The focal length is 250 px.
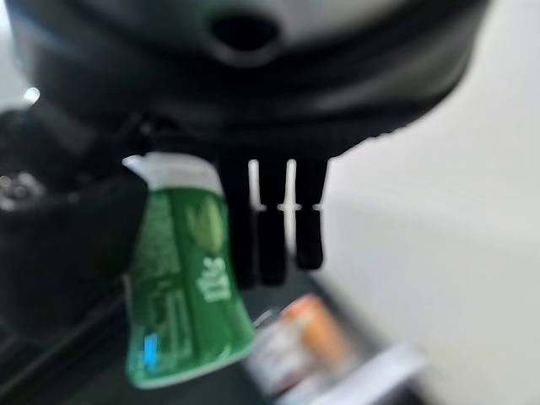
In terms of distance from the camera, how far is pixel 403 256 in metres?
0.514

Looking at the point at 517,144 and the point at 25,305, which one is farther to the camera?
the point at 517,144

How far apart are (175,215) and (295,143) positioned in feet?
0.129

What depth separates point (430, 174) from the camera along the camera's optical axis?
0.516m

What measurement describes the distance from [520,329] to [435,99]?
52.6 centimetres

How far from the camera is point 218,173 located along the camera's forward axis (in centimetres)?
8.9

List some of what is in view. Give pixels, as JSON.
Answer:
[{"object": "green canister", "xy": [181, 278]}]

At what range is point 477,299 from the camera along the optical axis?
428 mm

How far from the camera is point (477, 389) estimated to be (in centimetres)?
37.1

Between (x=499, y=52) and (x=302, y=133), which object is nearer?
(x=302, y=133)

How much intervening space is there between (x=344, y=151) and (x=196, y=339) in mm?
68

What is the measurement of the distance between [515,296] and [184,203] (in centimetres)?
56.4

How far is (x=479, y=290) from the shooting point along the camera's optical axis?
433 millimetres

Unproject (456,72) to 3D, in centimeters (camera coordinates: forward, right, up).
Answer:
(6.1, 4.5, 3.4)

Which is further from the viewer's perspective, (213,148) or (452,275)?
(452,275)

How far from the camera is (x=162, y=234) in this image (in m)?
0.070

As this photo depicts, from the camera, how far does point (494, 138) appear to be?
0.442m

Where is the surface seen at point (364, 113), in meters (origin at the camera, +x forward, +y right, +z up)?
(0.062, 0.024, 0.024)
